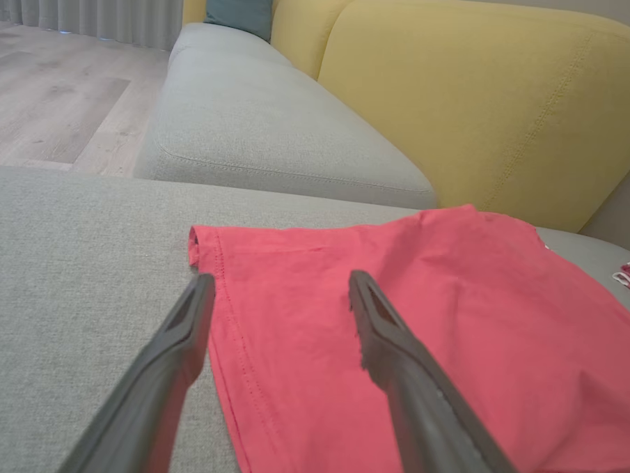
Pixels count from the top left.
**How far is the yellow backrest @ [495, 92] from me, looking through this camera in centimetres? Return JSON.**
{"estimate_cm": 65.5}

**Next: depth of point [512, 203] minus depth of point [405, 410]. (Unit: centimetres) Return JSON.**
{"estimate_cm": 59.8}

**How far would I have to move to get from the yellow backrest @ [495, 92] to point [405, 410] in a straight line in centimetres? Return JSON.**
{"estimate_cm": 72.6}

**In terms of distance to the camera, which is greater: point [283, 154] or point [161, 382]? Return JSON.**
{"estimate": "point [283, 154]"}

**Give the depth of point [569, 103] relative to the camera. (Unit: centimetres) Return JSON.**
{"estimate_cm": 57.7}

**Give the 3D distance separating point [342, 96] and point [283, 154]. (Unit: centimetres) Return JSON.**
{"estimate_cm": 76.7}

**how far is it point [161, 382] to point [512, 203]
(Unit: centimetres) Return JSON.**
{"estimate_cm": 72.6}

